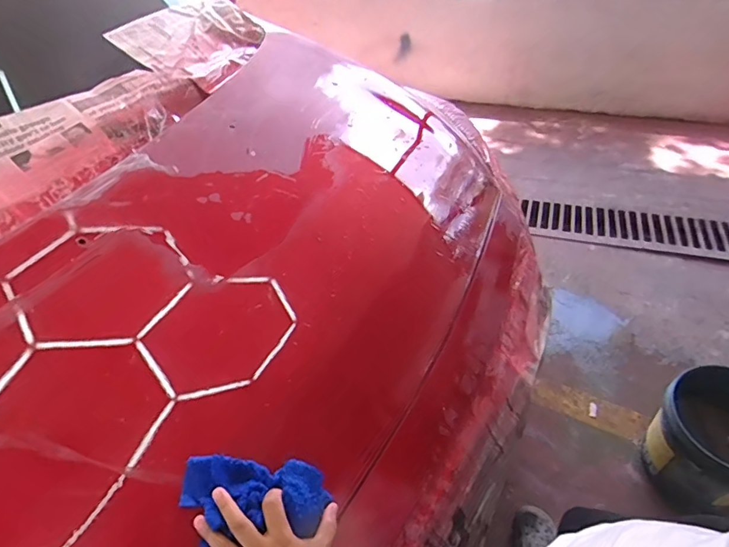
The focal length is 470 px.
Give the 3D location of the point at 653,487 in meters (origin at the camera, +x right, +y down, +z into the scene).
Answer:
(0.869, 0.642, 1.388)

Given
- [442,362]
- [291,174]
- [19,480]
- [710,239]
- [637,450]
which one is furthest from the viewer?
[710,239]

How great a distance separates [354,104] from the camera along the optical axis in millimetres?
1251

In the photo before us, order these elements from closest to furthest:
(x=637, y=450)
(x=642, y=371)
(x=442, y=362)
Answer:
1. (x=442, y=362)
2. (x=637, y=450)
3. (x=642, y=371)

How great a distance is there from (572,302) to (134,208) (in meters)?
1.64

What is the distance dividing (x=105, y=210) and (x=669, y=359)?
189.4cm

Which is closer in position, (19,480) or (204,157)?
(19,480)

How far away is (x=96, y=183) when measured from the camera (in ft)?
2.95

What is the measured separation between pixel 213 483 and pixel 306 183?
1.887 ft

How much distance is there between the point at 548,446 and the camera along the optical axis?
5.018ft

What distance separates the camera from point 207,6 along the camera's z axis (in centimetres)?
140.4

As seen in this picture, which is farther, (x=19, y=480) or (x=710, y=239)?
(x=710, y=239)

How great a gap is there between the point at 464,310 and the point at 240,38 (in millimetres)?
1047

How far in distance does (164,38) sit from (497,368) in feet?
3.88

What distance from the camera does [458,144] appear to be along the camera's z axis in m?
1.19

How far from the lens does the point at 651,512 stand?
1377 mm

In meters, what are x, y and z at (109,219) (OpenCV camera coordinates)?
(-0.476, -0.101, 0.888)

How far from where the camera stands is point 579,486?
1.46 meters

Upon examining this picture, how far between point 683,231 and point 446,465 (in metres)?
2.16

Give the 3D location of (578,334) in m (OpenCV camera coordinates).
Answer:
(0.827, 0.235, 1.794)

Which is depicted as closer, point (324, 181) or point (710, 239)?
point (324, 181)

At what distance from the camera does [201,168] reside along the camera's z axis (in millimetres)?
979

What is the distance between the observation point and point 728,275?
199.6 cm
